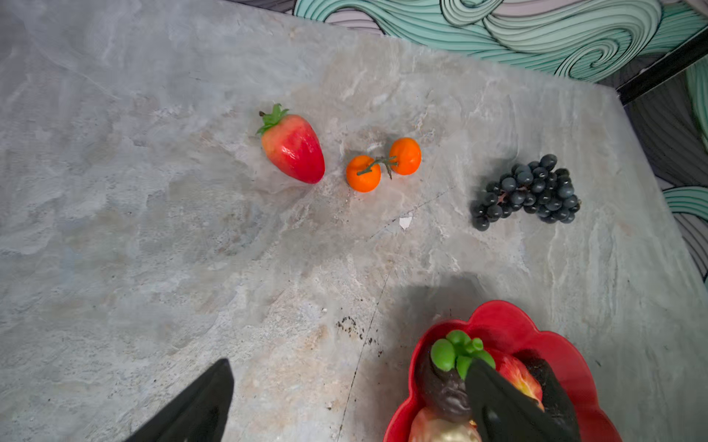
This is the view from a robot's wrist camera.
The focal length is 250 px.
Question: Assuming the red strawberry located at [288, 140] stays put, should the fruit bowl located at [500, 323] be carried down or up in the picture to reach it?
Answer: up

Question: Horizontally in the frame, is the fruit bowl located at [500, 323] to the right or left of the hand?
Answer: right

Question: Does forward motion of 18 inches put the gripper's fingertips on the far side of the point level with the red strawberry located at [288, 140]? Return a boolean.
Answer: true

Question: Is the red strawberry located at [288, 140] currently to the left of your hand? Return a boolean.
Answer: true

